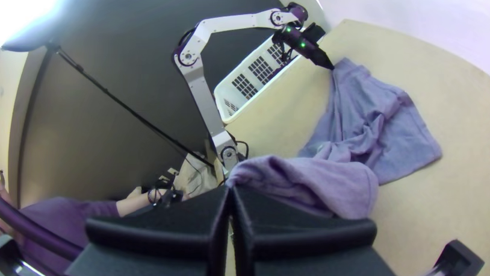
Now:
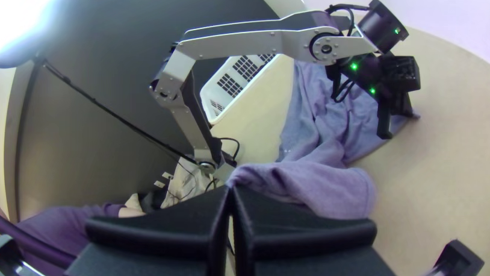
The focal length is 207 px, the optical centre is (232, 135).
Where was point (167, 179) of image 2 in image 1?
[172, 175]
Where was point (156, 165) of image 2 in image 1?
[162, 160]
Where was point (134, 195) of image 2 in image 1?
[138, 188]
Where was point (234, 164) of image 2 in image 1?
hidden
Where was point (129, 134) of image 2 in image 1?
[138, 127]
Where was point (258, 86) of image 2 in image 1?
[274, 89]
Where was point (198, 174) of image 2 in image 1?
[204, 172]
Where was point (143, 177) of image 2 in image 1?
[148, 171]
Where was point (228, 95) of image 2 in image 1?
[242, 96]
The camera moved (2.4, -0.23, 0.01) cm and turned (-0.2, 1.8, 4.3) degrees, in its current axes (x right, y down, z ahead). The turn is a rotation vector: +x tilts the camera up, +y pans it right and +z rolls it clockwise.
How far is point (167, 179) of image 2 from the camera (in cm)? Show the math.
Same point in image 1: (172, 175)
Lens distortion: small
Corrected for the turn = (172, 175) rotated by (0.2, -1.8, -4.3) degrees = (168, 179)
Shift in x = 168 - 167 = 1 px, too small to triangulate
Estimated depth ≈ 208.6 cm
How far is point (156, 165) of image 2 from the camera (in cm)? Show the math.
Same point in image 1: (162, 160)
Lens distortion: too large to triangulate
Estimated depth ≈ 197.8 cm
